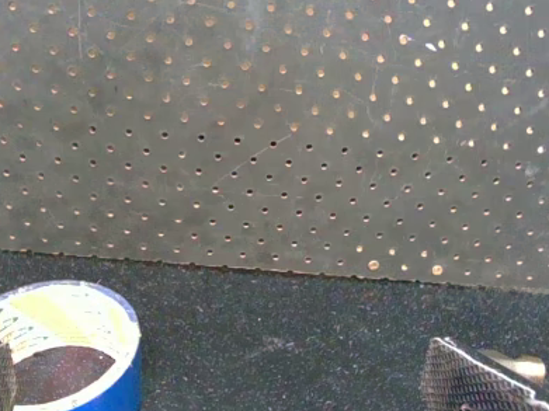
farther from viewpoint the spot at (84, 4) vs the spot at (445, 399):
the spot at (84, 4)
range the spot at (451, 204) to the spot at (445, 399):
0.29 m
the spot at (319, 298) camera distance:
0.35 m
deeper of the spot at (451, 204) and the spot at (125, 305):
the spot at (451, 204)
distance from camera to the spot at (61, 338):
0.27 m
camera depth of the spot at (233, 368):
0.28 m
